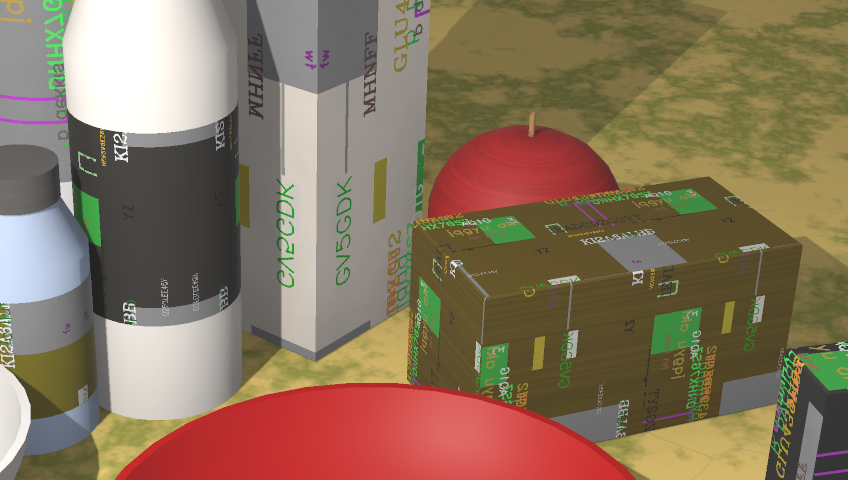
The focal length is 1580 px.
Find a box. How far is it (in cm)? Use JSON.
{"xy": [606, 306], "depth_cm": 55.6}
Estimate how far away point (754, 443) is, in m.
0.587
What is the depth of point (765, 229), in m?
0.590
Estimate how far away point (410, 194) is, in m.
0.646
